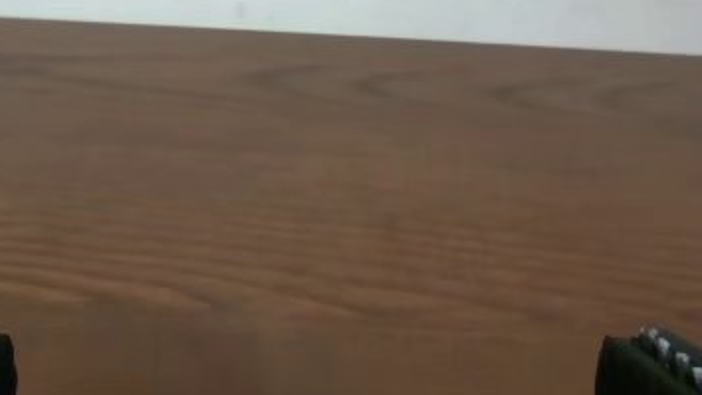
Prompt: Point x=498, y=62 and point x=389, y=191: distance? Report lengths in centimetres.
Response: They're about 23.3 cm apart.

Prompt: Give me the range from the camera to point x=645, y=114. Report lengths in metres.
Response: Maybe 0.528 m.

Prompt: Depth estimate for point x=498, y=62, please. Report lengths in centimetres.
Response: Estimated at 58.3 cm.

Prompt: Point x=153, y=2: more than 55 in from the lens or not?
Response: No

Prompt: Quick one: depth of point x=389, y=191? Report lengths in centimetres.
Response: About 41.4 cm.

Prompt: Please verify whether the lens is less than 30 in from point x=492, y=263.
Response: Yes

